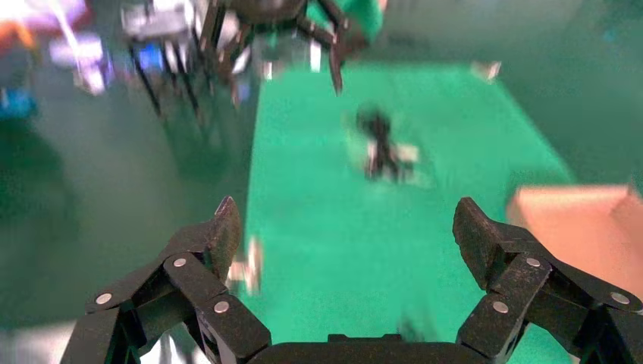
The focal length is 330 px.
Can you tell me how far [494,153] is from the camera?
27.17 inches

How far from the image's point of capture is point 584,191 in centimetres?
54.5

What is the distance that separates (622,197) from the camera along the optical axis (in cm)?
54.1

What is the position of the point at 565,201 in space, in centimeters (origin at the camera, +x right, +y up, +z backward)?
(40.4, -2.6, -54.9)

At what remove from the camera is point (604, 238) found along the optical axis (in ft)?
1.746

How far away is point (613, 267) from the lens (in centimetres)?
49.7

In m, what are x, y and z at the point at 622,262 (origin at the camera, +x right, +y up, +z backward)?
(0.456, -0.118, -0.501)

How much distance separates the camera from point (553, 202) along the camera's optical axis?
0.550 meters

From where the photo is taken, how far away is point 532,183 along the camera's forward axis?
636 mm

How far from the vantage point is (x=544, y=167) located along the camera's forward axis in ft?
2.185

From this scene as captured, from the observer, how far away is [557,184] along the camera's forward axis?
2.089 feet
